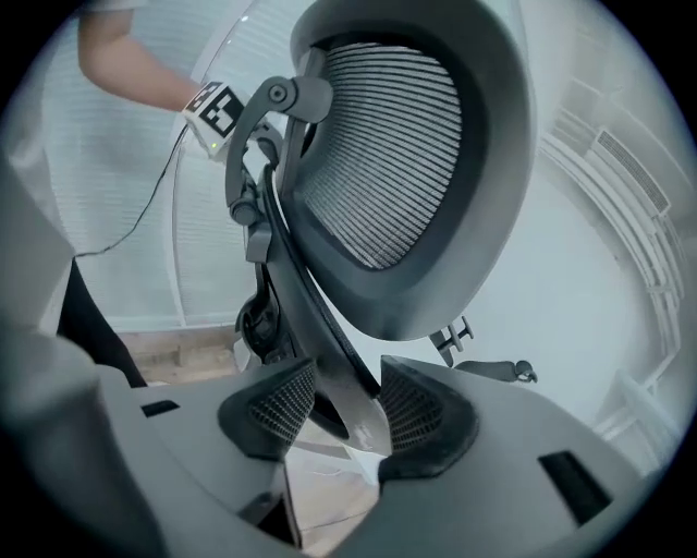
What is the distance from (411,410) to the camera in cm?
7.1

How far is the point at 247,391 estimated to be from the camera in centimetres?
5.8

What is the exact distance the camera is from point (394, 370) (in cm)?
8.7

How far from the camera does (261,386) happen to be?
65 millimetres

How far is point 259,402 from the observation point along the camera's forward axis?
5.8 cm

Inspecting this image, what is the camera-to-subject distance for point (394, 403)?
0.09 meters

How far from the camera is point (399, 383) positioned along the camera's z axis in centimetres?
8.3

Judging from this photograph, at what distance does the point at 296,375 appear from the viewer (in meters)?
0.09
